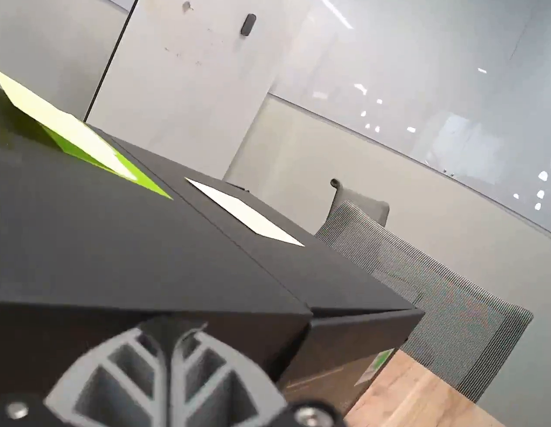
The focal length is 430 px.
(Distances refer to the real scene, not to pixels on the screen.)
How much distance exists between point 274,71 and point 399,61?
75.1 cm

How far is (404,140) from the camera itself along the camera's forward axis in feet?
8.430

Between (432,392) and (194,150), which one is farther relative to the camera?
(194,150)

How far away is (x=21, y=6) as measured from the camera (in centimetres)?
161.6

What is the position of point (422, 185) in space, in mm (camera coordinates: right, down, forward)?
(815, -154, 2500)

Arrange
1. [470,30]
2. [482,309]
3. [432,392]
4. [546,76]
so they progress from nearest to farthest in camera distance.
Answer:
[432,392] → [482,309] → [546,76] → [470,30]

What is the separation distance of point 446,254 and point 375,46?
1.308 metres

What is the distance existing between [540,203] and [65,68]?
247.6 cm

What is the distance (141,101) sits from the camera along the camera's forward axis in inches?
82.93

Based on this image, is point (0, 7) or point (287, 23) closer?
point (0, 7)

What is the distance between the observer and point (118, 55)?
1.869m

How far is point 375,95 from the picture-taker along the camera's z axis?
2.670 metres

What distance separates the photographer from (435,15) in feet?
8.381

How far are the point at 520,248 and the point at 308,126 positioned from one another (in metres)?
1.386

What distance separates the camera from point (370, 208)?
74.68 inches

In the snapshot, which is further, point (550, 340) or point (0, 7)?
point (550, 340)

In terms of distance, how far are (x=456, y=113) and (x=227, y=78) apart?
50.66 inches

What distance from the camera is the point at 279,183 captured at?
2908mm

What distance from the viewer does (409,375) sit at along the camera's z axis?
0.701 meters

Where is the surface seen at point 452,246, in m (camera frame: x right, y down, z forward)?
(0.937, 0.170, 2.390)

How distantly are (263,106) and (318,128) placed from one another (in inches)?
18.14

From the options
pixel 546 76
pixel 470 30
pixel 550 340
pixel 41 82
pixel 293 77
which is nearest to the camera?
pixel 41 82

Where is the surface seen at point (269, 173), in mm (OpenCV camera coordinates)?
(-22, -277, 2944)
